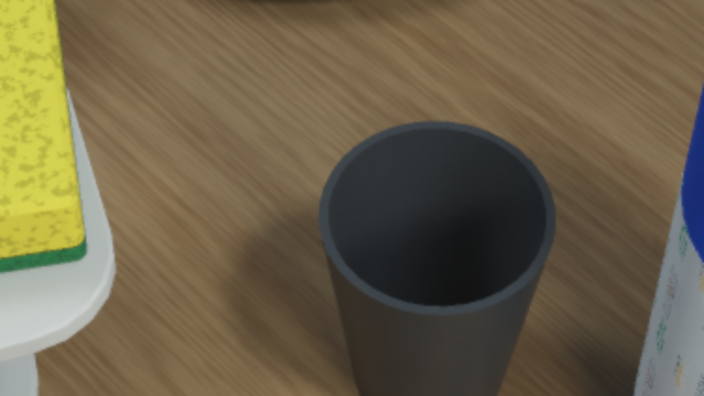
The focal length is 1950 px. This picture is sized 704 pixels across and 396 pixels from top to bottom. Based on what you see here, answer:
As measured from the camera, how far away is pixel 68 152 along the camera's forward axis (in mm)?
504

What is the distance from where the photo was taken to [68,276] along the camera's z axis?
514mm

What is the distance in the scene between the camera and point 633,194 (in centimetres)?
72.5

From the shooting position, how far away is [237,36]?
0.771 meters

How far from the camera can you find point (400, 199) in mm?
646

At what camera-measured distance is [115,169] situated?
0.732 m

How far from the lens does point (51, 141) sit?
1.657 ft
